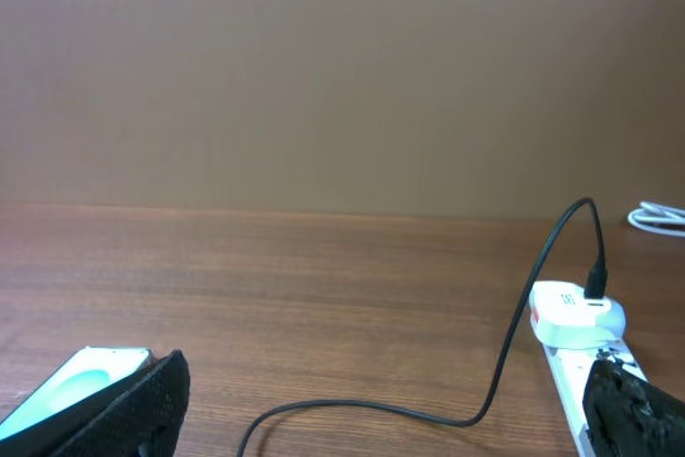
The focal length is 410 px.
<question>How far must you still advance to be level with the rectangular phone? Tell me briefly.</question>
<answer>Something like 18.7 cm.</answer>
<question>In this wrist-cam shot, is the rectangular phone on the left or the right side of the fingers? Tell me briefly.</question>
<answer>Left, I think.</answer>
